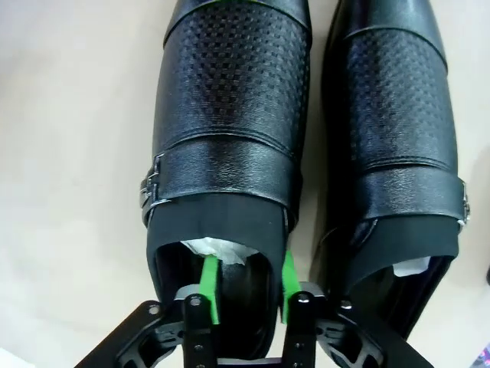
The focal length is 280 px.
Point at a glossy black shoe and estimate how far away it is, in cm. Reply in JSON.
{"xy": [223, 179], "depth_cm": 10.1}
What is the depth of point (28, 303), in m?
0.264
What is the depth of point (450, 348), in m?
0.260
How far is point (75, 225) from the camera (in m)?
0.214
